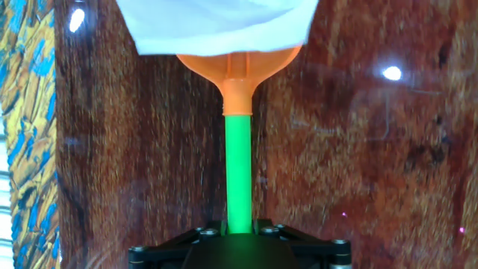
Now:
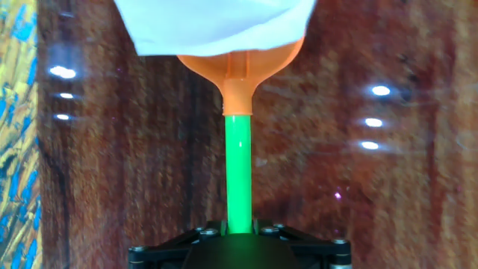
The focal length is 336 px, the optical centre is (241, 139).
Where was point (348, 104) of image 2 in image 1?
[377, 160]
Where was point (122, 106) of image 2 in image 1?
[143, 147]
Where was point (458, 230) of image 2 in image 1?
out of view
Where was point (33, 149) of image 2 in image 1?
[52, 183]
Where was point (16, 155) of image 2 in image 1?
[35, 187]
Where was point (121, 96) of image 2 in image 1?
[143, 138]
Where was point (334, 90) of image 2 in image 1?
[364, 146]
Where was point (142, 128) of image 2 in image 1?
[163, 170]
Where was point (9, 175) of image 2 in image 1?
[28, 207]
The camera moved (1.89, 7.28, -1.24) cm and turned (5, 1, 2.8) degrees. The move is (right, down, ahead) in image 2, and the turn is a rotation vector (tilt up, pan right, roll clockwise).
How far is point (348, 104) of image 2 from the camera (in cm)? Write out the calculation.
Same point in image 1: (377, 160)
Lens distortion: small
Without the rotation = (377, 160) rotated by (-5, -1, -2.8) degrees = (373, 183)
Parallax in y = 183 − 104 = 79 px
Pixels from centre = 183 − 139 = 44 px
Depth = (focal length × move down − pixels from centre × move ahead) ÷ parallax = (336 × 7.28 − 44 × (-1.24)) ÷ 79 = (2446.08 − (-54.56)) ÷ 79 = 2500.64 ÷ 79 = 31.7 cm
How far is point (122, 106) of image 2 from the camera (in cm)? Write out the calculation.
Same point in image 1: (143, 147)
Lens distortion: small
Without the rotation = (143, 147) rotated by (-5, -1, -2.8) degrees = (137, 182)
Parallax in y = 182 − 106 = 76 px
Pixels from centre = 182 − 139 = 43 px
Depth = (focal length × move down − pixels from centre × move ahead) ÷ parallax = (336 × 7.28 − 43 × (-1.24)) ÷ 76 = (2446.08 − (-53.32)) ÷ 76 = 2499.4 ÷ 76 = 32.9 cm
